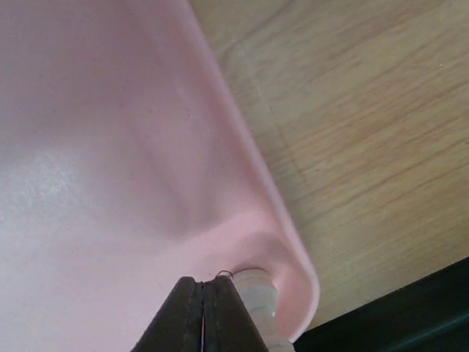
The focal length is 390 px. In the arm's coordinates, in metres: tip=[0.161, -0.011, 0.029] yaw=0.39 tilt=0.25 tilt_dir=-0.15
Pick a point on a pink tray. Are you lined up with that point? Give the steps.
Pink tray: at (74, 165)
Spot straight below the gripper: (194, 244)
Offset right in the picture: about -0.028 m
Offset up in the picture: about 0.031 m
Picture right, in the arm's axes = (cos(yaw), sin(yaw)) = (cos(0.39), sin(0.39)) = (0.925, 0.380)
Picture up, in the arm's axes = (-sin(yaw), cos(yaw)) = (-0.380, 0.925)
Move = offset right * picture right + offset up * picture up = -0.028 * (0.925, 0.380) + 0.031 * (-0.380, 0.925) = (-0.038, 0.018) m
Goal = tip + move = (0.161, -0.011) + (-0.038, 0.018) = (0.123, 0.007) m
Length of the move = sqrt((-0.038)^2 + 0.018^2) = 0.042 m
Lined up (within 0.02 m)? 0.042 >= 0.02, so no
